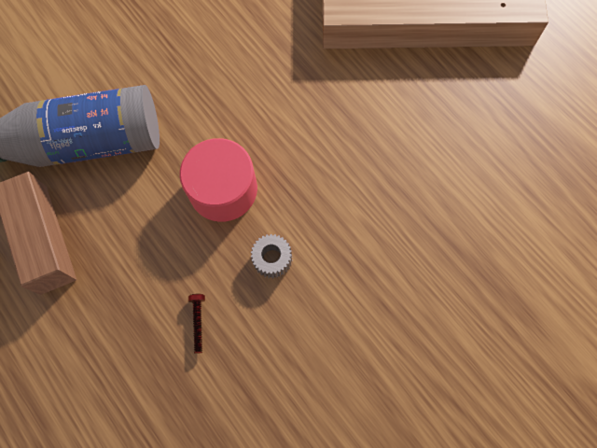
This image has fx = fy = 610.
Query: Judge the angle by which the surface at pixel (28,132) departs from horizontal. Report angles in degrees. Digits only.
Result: 23
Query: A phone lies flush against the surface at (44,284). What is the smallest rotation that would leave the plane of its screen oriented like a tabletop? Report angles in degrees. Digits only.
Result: 90
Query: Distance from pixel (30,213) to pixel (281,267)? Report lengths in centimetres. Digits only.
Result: 16.8
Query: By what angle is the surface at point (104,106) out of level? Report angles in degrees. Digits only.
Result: 2
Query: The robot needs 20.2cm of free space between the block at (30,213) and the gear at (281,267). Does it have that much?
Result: Nope.
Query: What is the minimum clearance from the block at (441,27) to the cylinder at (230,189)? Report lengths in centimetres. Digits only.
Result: 11.1
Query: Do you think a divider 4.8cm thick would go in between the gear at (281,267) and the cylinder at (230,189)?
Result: Nope.
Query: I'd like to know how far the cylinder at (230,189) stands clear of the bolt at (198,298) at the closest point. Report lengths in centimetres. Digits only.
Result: 5.3
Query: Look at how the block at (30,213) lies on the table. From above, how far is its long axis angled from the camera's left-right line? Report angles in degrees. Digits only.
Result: 67
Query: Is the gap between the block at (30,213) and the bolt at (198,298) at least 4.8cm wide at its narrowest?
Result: Yep.
